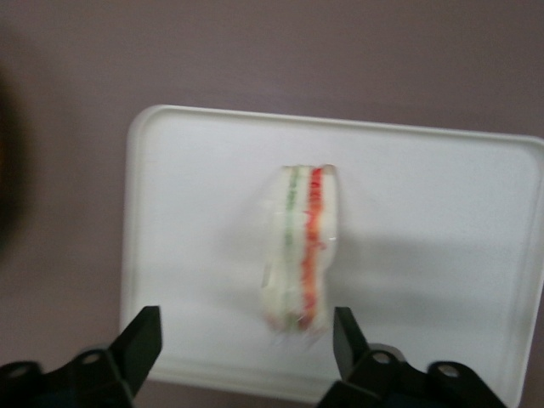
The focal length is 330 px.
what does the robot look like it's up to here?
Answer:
picking up or placing a wrapped item
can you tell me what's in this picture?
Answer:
a clear-wrapped, pale item with red and green stripes, maybe a sandwich, lies on a white tray, with two black gripper fingers at the bottom of the view and something dark and blurry at the left edge.
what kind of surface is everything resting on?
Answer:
it's all on a plain, brownish-grey surface.
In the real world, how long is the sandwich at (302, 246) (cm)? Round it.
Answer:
14
